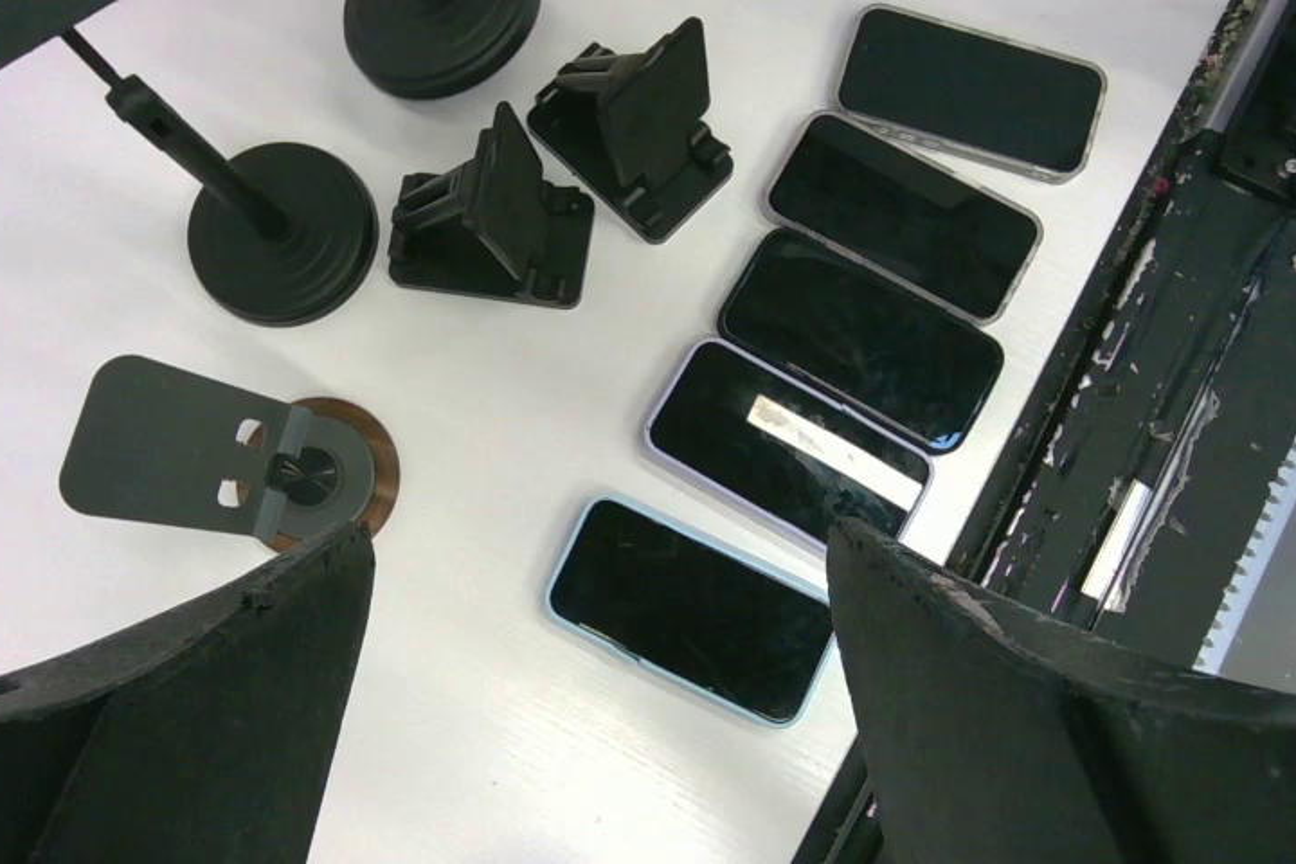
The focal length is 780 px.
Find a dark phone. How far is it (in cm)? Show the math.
Pixel: (819, 315)
Opposite edges: (742, 276), (983, 403)
Apparent size = √((983 − 742)² + (403 − 276)²) = 272 px
Actual size ≈ 15.0 cm
Depth = focal length × actual size / apparent size = 780 × 15.0 / 272 = 43.0 cm
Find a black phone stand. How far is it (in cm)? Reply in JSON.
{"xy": [618, 112], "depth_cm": 37.3}
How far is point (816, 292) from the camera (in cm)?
43.9
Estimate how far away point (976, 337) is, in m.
0.432
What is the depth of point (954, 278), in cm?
43.7
